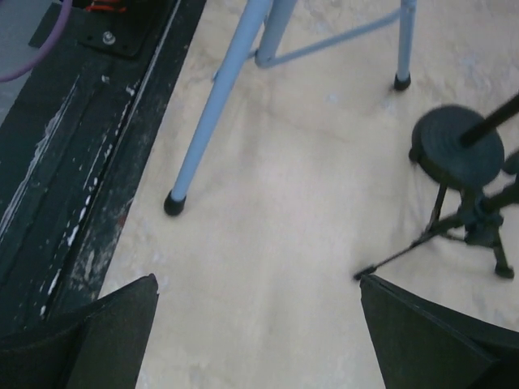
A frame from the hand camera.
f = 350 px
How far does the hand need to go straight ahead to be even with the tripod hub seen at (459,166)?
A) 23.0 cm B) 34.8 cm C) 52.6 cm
A) 23.0 cm
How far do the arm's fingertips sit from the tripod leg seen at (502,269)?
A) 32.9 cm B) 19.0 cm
A) 32.9 cm
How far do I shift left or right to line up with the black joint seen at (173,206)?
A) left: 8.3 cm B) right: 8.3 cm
A) left: 8.3 cm
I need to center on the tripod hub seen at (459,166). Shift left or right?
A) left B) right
B) right
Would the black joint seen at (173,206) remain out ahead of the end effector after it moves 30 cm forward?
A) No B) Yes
A) No
